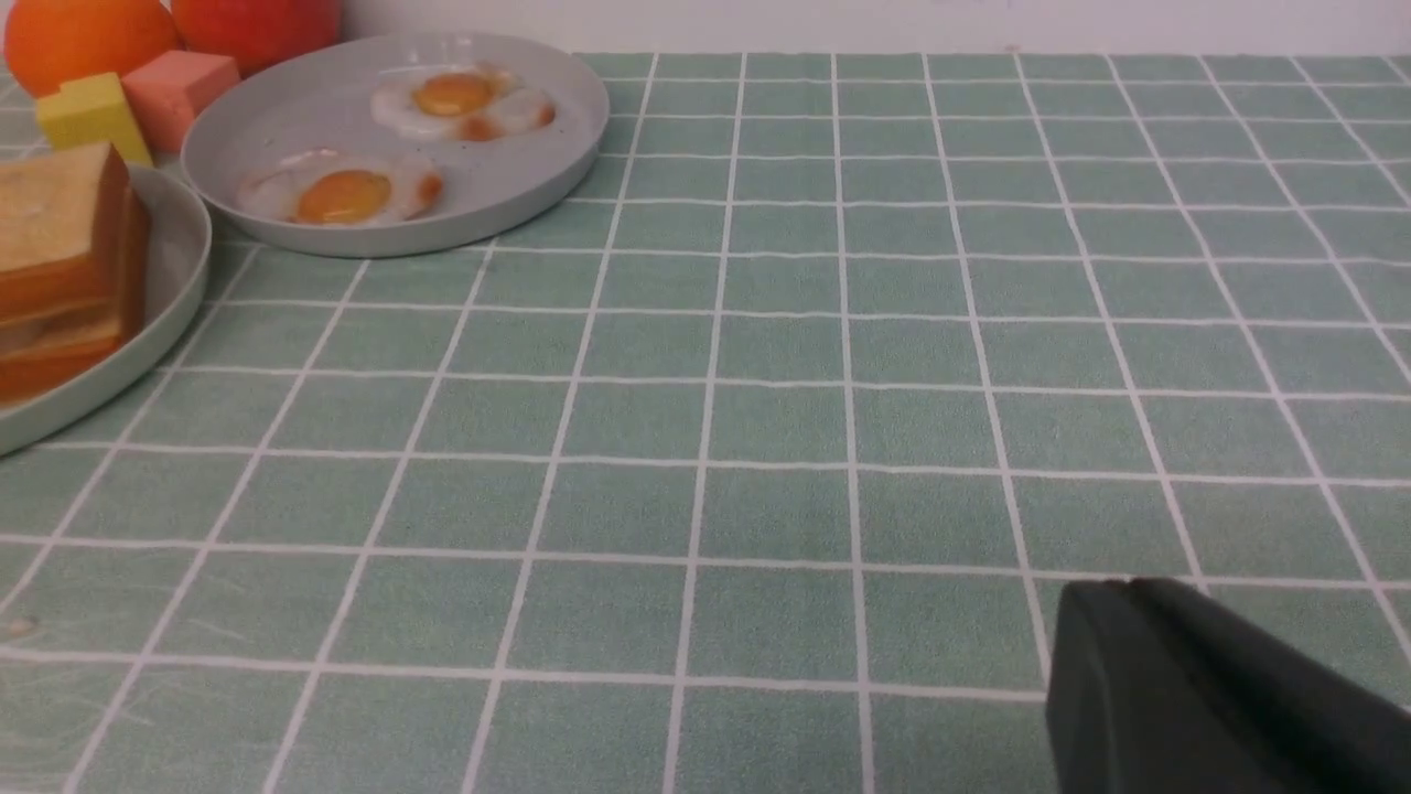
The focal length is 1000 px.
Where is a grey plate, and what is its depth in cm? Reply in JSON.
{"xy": [295, 108], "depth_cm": 49.7}
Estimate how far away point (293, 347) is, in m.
0.375
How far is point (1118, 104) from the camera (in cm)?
49.5
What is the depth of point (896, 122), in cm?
48.9
